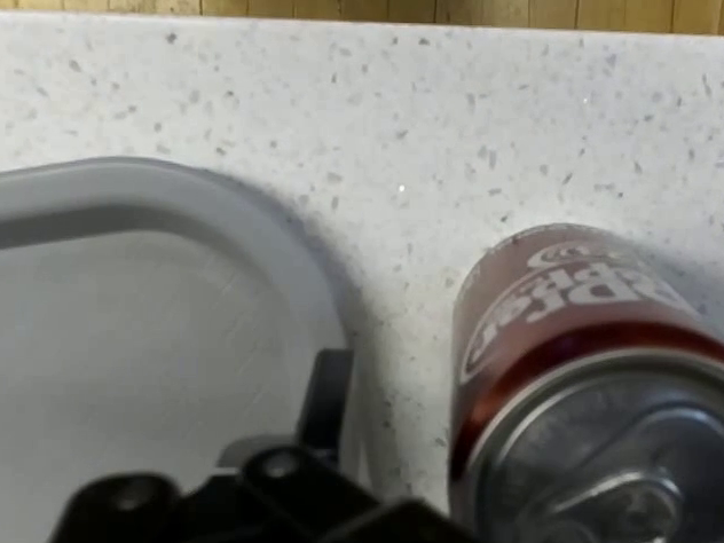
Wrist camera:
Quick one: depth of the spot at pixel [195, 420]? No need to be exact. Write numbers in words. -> Twenty-four centimetres
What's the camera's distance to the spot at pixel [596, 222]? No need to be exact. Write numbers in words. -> Twenty-two centimetres
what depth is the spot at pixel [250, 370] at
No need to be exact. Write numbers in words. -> Twenty-three centimetres
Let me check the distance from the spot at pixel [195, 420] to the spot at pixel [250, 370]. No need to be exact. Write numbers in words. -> Two centimetres
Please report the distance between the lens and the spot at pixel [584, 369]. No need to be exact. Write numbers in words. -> Twelve centimetres
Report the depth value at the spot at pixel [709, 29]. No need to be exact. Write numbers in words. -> One hundred centimetres
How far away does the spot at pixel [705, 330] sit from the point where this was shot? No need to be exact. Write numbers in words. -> Thirteen centimetres
